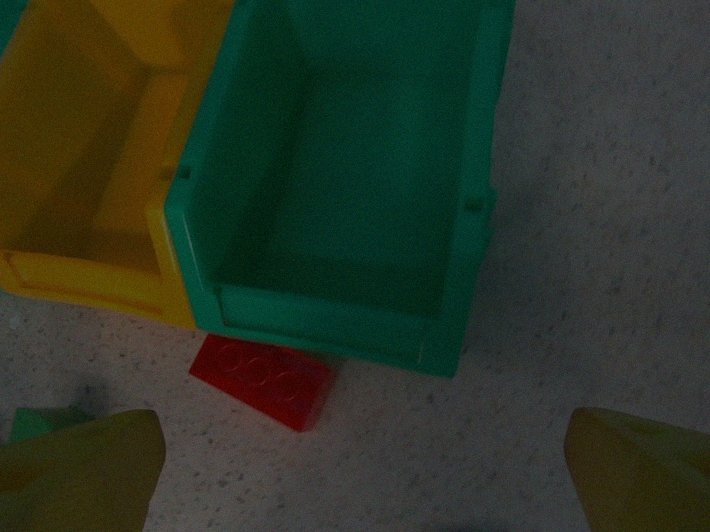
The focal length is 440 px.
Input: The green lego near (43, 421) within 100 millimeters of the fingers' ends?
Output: No
